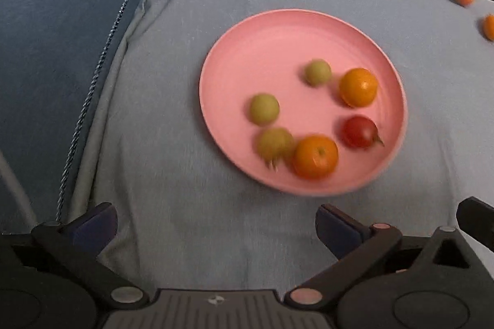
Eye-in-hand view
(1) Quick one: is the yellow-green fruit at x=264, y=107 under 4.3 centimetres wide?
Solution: yes
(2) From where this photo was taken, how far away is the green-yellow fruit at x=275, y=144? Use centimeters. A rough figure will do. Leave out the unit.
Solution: 25
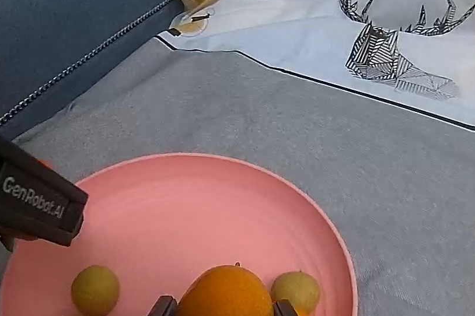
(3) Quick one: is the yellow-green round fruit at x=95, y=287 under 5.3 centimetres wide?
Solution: yes
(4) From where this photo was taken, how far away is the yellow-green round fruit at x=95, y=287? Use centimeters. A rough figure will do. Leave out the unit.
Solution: 23
